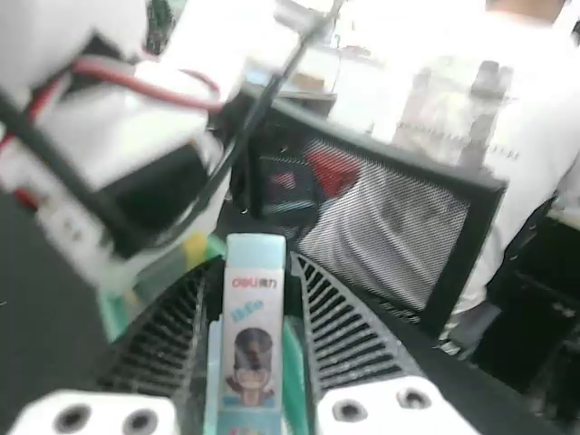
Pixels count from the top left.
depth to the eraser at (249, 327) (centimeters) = 12.0
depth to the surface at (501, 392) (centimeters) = 41.4
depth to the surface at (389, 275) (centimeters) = 59.7
